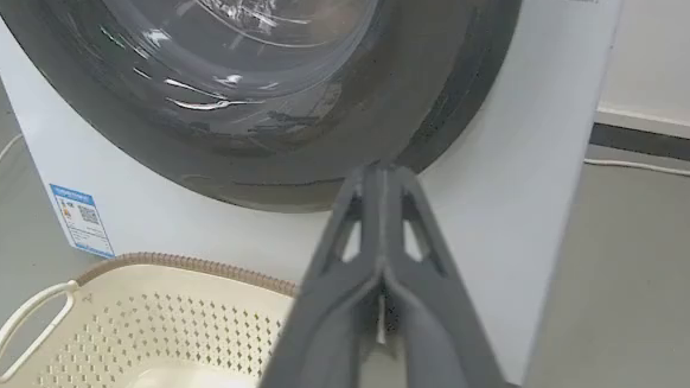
At what distance from the camera does point (x=82, y=62) appear? No need to be exact.
Roughly 55 cm.
Now find how far point (x=311, y=45) is from point (x=158, y=72). No need to be exact.
Just about 15 cm.
Checking: how far is point (x=409, y=139) from point (x=671, y=145)? No need to be exact.
72 cm or so.
Which of point (x=225, y=11) and point (x=671, y=145) is at the front, depth-wise?
Point (x=225, y=11) is nearer the lens.
